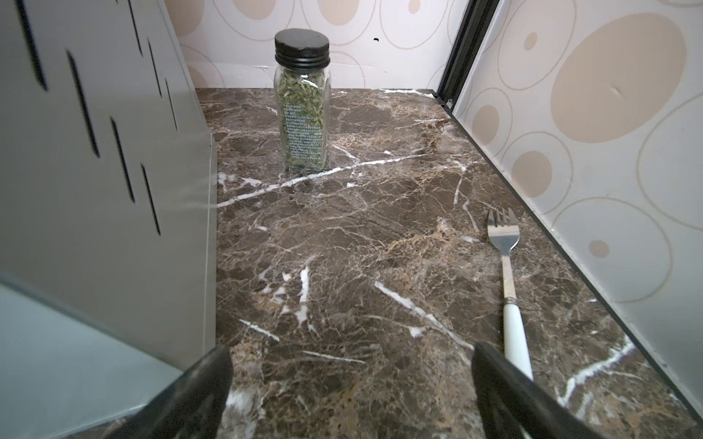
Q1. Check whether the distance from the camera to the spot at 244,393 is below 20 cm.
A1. Yes

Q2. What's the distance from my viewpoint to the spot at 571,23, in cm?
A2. 26.9 cm

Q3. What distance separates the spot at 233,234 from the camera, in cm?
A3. 20.1 cm

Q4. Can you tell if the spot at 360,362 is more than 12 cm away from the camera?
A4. Yes

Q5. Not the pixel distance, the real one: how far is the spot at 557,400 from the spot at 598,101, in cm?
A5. 27.0 cm

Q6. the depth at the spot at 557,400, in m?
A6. 0.153 m

